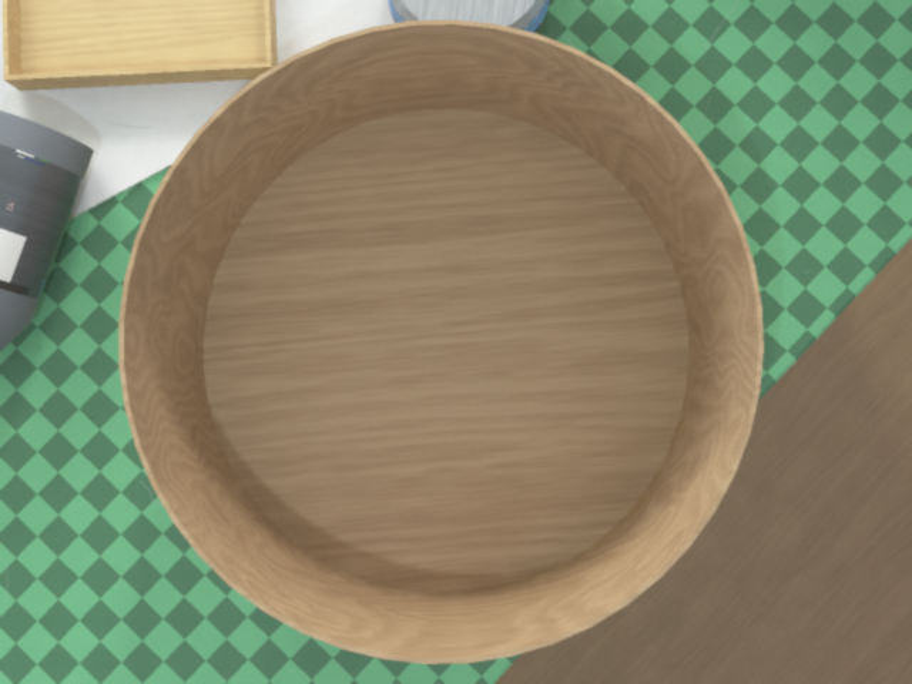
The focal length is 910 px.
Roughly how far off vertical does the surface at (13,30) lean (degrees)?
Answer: 3
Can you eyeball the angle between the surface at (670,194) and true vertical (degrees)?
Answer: 0
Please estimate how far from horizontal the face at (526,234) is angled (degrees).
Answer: 0
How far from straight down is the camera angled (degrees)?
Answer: 3
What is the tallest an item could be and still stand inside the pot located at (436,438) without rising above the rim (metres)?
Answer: 0.11
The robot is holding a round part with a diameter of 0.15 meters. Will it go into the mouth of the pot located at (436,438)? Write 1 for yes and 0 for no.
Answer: 1
